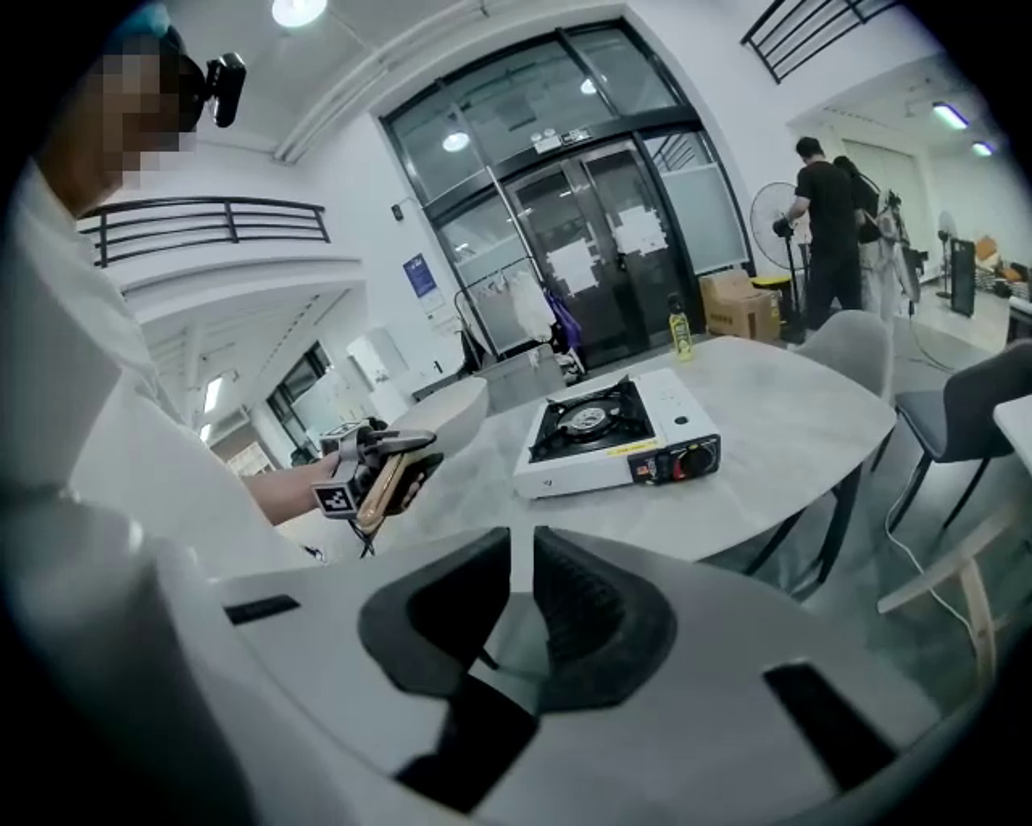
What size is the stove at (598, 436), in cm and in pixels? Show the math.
Actual size ~ 30.5 cm
Opposite edges: (522, 449), (709, 418)
Apparent size = sqrt((709 - 522)**2 + (449 - 418)**2) = 190 px
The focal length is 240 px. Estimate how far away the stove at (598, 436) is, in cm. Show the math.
Distance = focal length * actual size / apparent size = 240 * 30.5 / 190 = 38.5 cm
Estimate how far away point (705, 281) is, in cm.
203.7
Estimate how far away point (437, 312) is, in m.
2.66
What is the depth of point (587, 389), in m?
0.74
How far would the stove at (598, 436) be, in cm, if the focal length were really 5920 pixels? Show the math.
Distance = focal length * actual size / apparent size = 5920 * 30.5 / 190 = 950.3 cm
